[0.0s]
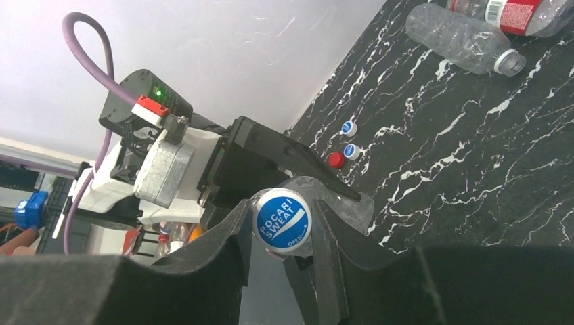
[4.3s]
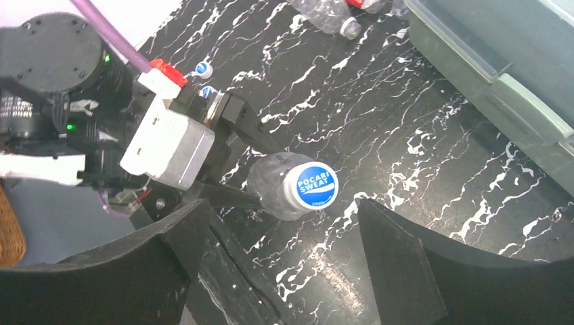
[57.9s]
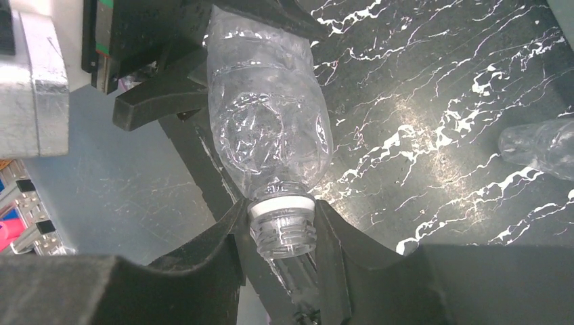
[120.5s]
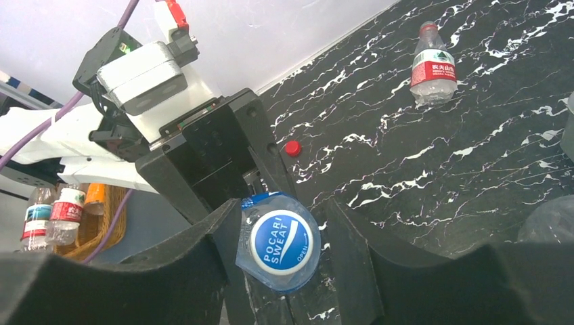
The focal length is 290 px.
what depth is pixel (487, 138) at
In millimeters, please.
461 millimeters
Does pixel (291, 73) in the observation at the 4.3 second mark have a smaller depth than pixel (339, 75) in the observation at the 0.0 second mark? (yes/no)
yes
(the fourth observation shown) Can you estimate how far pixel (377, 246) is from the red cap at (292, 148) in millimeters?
531 millimeters
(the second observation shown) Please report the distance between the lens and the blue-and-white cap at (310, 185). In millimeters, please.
177 millimeters
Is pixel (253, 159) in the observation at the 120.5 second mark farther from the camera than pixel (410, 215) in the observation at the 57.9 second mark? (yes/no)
no
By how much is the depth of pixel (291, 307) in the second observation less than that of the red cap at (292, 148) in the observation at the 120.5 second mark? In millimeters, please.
140 millimeters
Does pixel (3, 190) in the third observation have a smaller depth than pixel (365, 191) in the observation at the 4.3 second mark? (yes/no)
no
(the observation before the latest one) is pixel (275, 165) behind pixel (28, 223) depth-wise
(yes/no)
no
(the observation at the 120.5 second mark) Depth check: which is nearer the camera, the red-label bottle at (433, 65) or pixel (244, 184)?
pixel (244, 184)
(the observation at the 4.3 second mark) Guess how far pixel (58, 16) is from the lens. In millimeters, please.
189 millimeters
